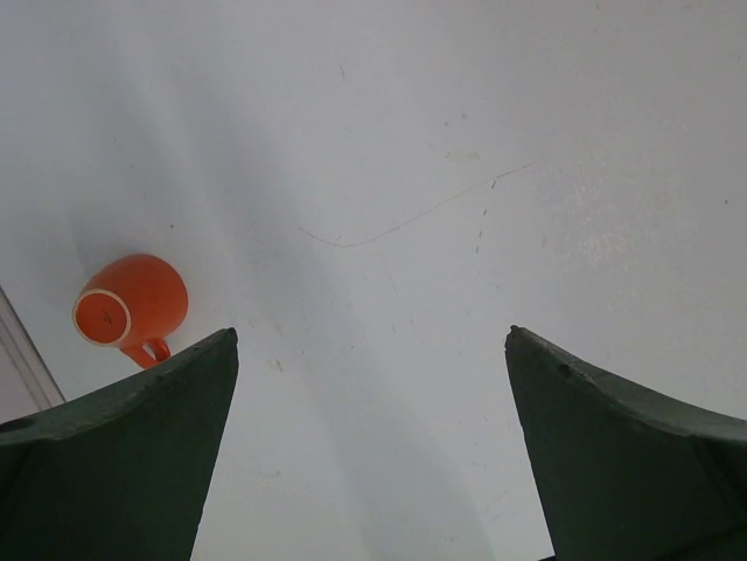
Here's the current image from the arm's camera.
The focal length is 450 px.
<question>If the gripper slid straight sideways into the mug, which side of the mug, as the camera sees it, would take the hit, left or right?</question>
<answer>Right.</answer>
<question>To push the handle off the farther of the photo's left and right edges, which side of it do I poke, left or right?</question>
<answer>Left.</answer>
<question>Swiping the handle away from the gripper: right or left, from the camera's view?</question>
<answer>Left.</answer>
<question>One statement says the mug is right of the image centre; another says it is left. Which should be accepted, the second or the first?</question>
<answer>The second.</answer>
